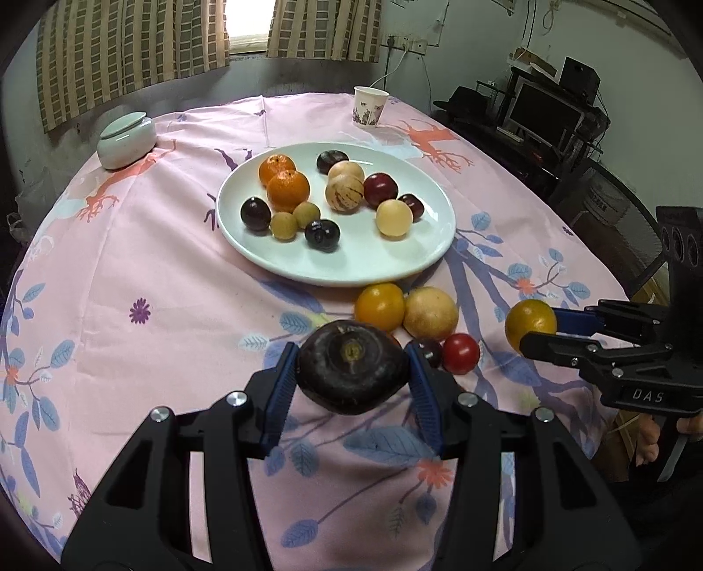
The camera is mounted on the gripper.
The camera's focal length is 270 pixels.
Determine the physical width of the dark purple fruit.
roughly 4 centimeters
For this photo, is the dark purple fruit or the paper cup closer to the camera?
the dark purple fruit
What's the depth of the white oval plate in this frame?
roughly 25 centimeters
